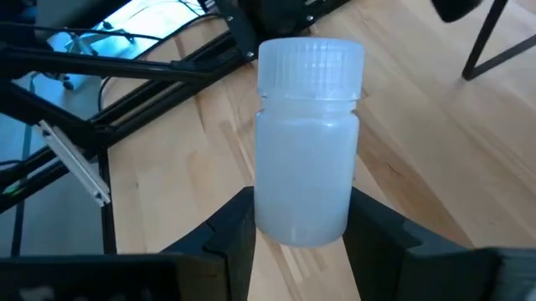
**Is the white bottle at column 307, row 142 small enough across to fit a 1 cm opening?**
no

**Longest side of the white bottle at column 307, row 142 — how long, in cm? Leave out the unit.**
6.5

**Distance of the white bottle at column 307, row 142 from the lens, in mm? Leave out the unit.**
80

